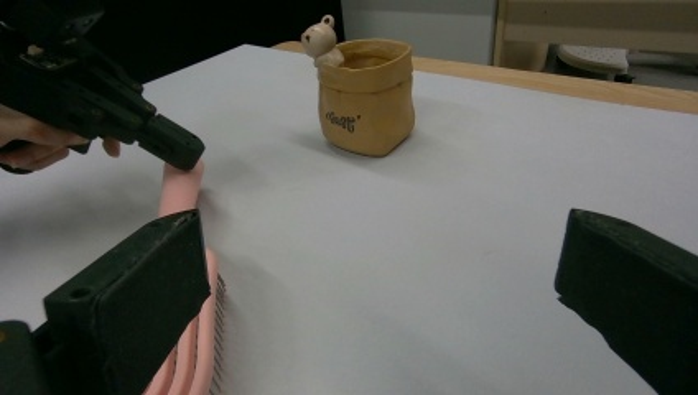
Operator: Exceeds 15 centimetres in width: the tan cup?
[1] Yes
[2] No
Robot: [2] No
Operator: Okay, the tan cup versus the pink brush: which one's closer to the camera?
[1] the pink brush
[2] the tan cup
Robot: [1] the pink brush
